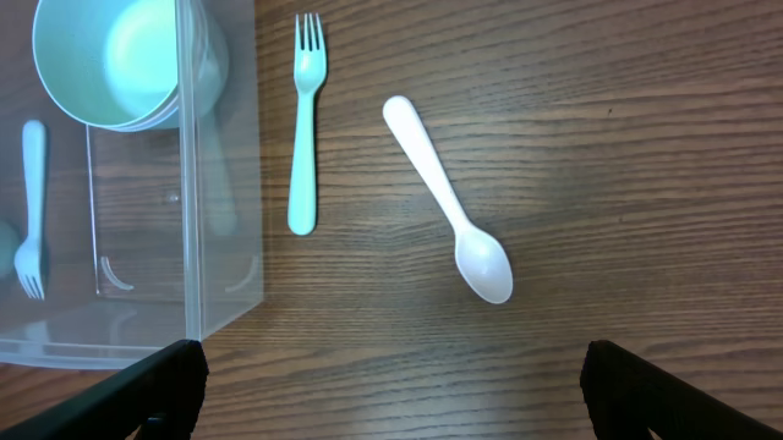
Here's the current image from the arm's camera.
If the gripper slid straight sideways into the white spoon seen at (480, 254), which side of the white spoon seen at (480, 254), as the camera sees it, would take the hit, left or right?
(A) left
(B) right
(A)
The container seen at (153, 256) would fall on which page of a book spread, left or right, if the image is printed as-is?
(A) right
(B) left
(B)
